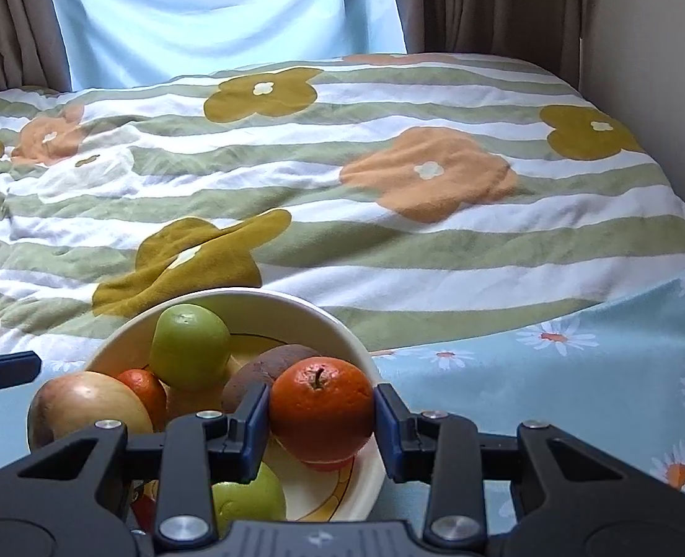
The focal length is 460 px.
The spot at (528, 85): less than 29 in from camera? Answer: no
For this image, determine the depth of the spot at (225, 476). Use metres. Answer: About 0.093 m from the camera.
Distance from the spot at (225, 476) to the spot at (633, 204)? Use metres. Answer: Around 0.719 m.
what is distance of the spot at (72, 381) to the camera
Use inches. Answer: 7.7 in.
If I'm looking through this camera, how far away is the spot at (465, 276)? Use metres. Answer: 0.579 m from the camera.
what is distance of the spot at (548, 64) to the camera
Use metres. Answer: 1.182 m, roughly.
